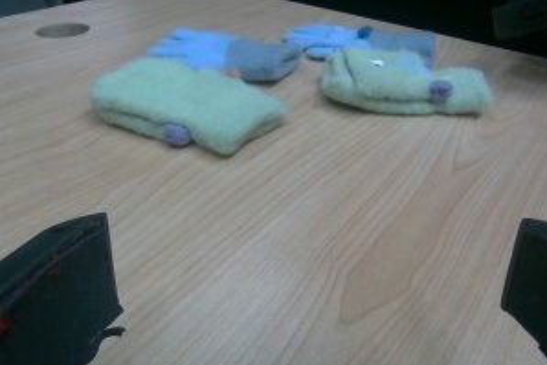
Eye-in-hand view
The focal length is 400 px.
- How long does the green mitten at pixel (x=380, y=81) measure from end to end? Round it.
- 11 cm
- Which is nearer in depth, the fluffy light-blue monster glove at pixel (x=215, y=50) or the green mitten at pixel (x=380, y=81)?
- The green mitten
